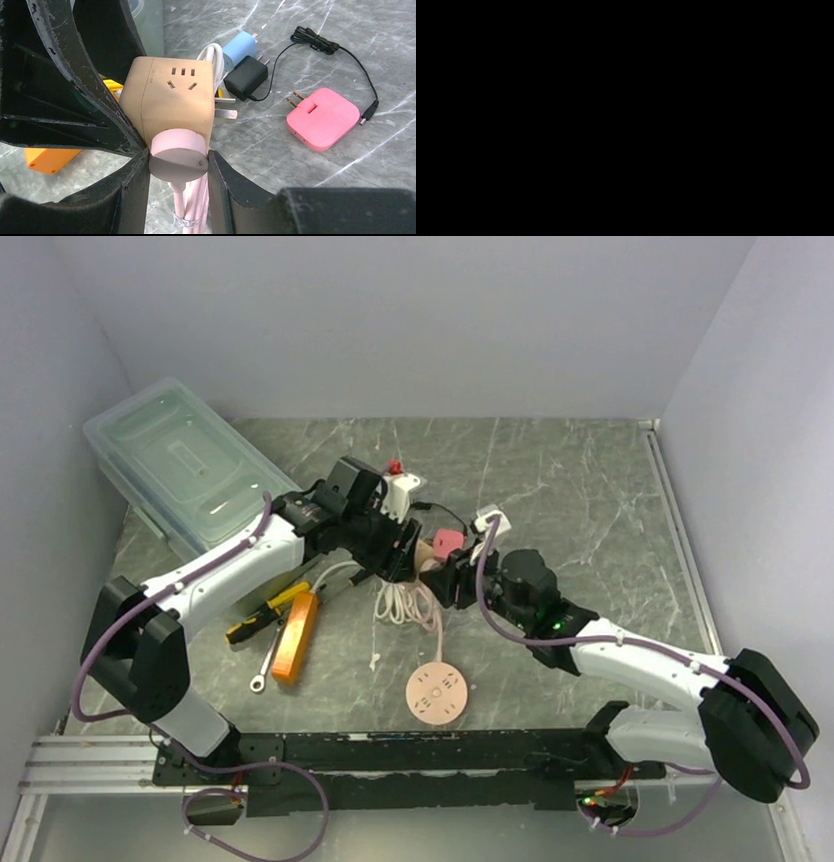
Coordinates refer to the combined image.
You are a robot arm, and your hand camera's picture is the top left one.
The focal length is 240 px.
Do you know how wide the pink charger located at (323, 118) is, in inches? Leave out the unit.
2.8
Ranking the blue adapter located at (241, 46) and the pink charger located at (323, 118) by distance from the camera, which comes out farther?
blue adapter
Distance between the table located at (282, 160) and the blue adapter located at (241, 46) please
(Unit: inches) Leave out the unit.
6.0
